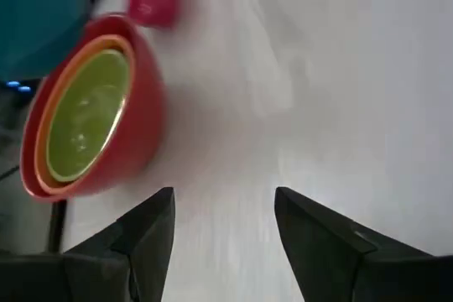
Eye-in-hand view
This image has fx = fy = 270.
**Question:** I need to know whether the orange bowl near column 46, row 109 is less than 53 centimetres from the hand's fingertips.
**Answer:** Yes

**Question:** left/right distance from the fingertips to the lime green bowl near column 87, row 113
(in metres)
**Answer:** Left: 0.163 metres

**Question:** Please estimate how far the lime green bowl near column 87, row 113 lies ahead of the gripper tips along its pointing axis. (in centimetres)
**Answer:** Around 26.7 centimetres

